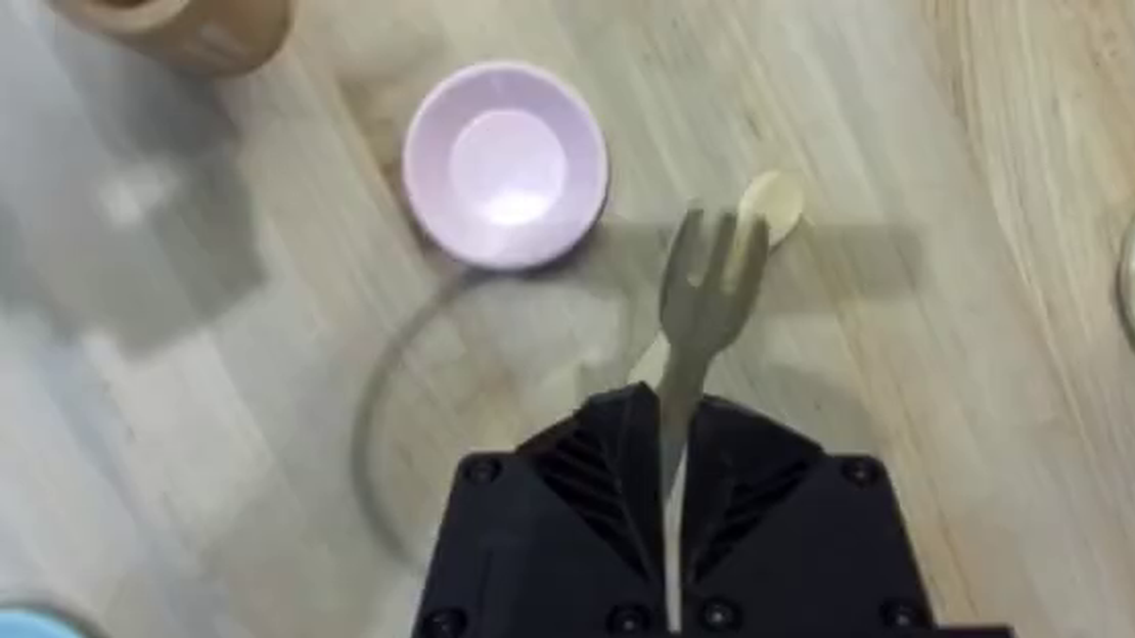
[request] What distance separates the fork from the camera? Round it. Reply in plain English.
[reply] About 8 inches.
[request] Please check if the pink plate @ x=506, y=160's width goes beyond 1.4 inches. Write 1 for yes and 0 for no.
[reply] 1
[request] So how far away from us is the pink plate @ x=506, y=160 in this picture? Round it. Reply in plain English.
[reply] About 12 inches.
